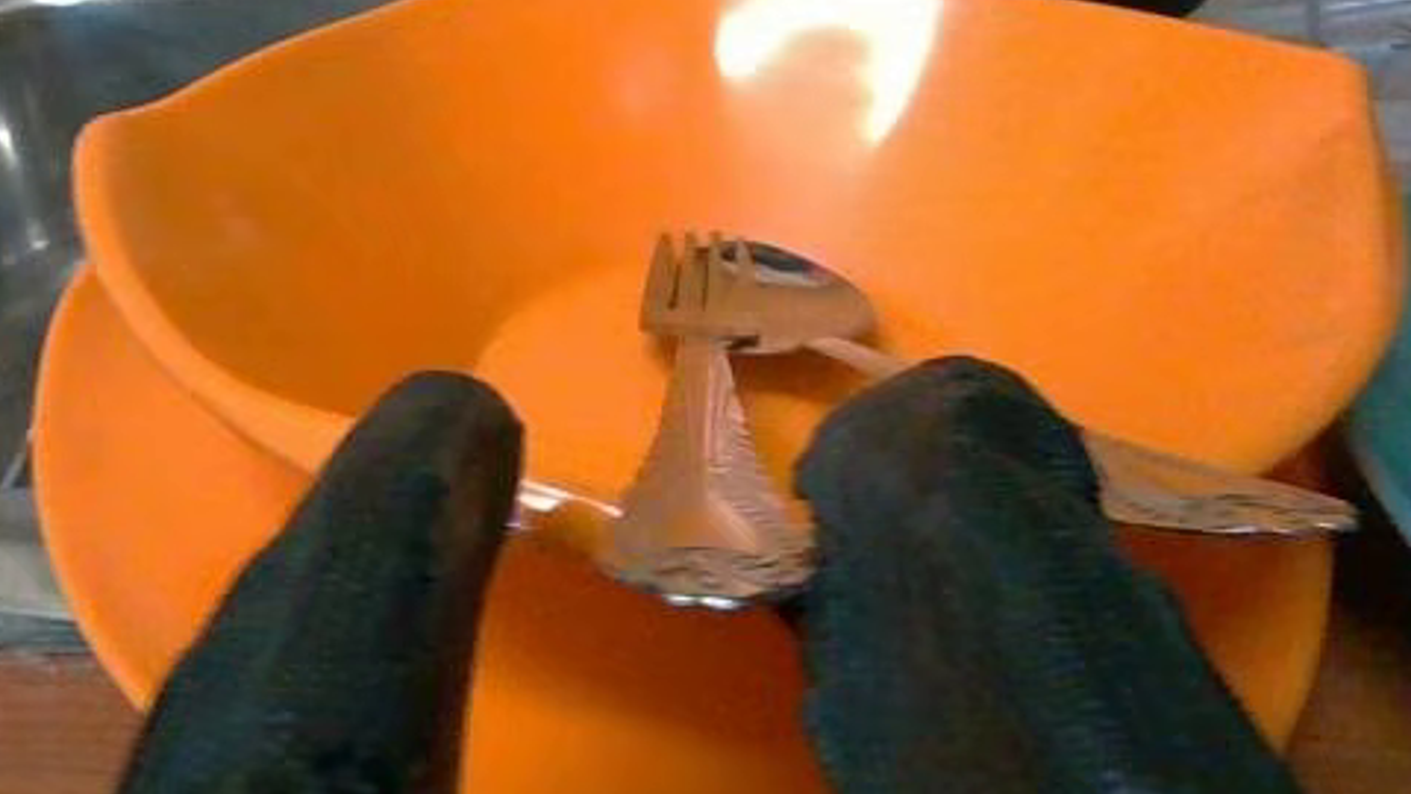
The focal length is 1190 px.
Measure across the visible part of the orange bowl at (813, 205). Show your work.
True size ≈ 18.4 cm
Edge pixels: (89, 239), (1390, 179)
Size in the image = √((1390 - 89)² + (239 - 179)²) = 1302 px
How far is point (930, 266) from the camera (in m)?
0.238
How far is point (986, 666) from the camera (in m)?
0.067
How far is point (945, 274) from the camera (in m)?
0.235
